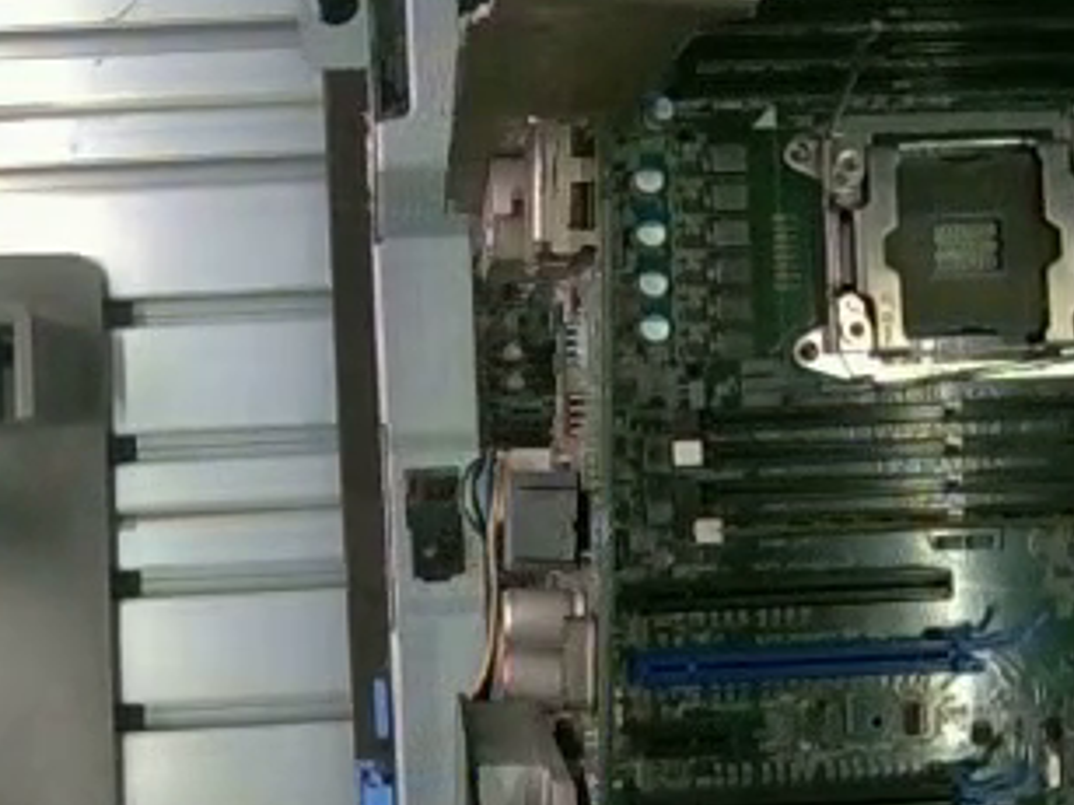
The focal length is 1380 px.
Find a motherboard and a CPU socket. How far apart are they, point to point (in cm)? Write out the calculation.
Motherboard: at (1012, 456), depth ≈ 39.2 cm
CPU socket: at (974, 218), depth ≈ 38.8 cm
Difference across the image ≈ 6.8 cm
Depth difference = 39.2 − 38.8 = 0.4 cm
Distance = √(difference across the image² + depth difference²) = √(6.8² + 0.4²) = 6.8 cm
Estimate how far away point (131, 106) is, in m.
0.401
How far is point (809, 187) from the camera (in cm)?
38.8
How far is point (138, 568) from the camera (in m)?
0.409
